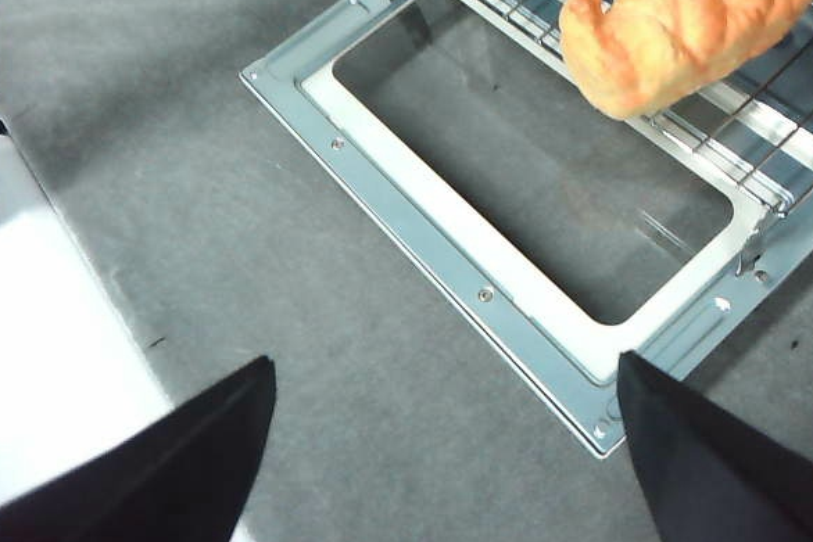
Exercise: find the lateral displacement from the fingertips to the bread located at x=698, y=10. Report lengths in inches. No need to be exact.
right 4in
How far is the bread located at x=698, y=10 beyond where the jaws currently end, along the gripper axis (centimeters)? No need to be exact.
15cm
